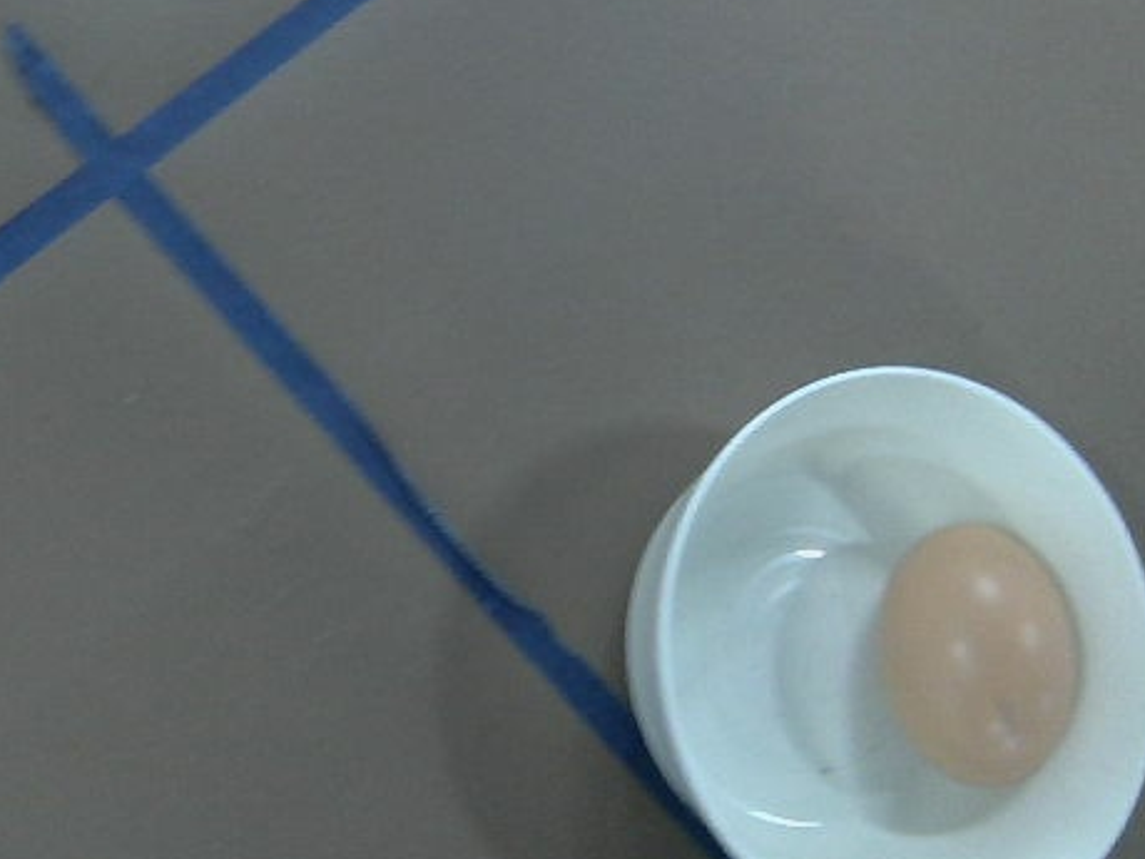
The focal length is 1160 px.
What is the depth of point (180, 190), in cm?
27.8
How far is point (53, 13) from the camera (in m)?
0.281
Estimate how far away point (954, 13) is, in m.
0.344
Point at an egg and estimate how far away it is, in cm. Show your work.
Location: (979, 623)
Endpoints: (979, 524), (979, 783)
Span in pixels = 783 - 524 = 259 px
Actual span ≈ 6.0 cm
Depth = focal length * actual span / span in pixels = 1160 * 6.0 / 259 = 26.9 cm
